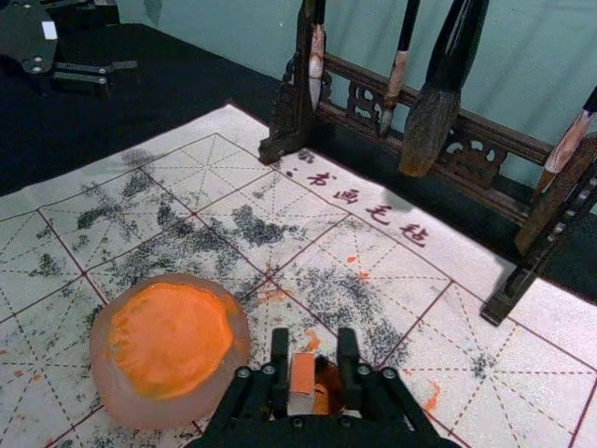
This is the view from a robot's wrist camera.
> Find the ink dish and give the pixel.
(171,350)
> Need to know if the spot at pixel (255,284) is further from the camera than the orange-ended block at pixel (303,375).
yes
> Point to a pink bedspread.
There isn't a pink bedspread in this view.
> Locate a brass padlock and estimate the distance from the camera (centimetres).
I can't tell, because I don't see any brass padlock.
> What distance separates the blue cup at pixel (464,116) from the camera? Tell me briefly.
No blue cup in view, so I can't say.
